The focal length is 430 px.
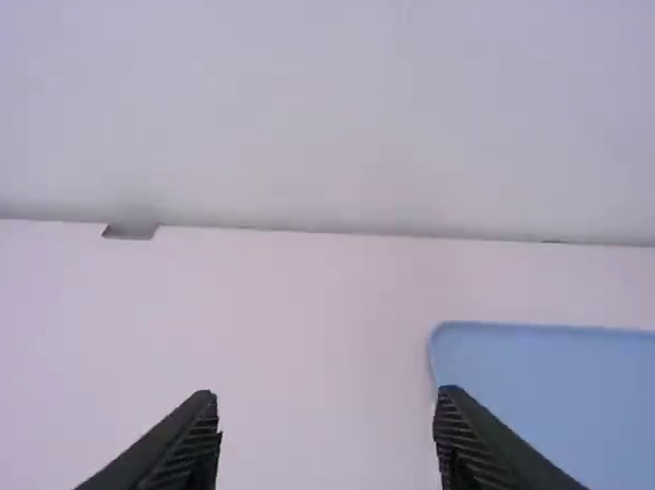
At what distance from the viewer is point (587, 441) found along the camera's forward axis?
0.353 meters

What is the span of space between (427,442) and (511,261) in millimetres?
288

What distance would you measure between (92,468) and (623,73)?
0.637 meters

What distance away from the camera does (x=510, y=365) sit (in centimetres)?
41.3

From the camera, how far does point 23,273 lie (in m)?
0.483

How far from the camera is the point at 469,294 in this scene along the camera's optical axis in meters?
0.496

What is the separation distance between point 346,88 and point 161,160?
246mm

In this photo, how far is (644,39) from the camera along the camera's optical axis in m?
0.448

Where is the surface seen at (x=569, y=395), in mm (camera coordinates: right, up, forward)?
(223, -139, 389)

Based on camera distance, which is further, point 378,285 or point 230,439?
point 378,285

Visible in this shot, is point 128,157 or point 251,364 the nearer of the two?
point 251,364

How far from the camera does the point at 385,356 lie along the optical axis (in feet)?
1.376

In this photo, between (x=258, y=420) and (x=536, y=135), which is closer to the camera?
(x=258, y=420)

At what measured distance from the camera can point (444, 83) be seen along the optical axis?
477mm

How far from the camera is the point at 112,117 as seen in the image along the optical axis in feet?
1.662

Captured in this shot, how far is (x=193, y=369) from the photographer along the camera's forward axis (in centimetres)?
39.6

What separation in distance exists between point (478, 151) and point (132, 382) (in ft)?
1.502

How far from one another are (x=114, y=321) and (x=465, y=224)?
1.481 ft

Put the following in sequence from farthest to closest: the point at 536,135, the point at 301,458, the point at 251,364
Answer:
the point at 536,135
the point at 251,364
the point at 301,458

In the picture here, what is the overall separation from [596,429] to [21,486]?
0.462 m

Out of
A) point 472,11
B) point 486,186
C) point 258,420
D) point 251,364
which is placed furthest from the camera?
point 486,186

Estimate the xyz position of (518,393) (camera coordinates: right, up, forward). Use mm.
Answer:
(175, -137, 388)

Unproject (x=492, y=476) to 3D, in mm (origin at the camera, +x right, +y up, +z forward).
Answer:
(29, -40, 73)
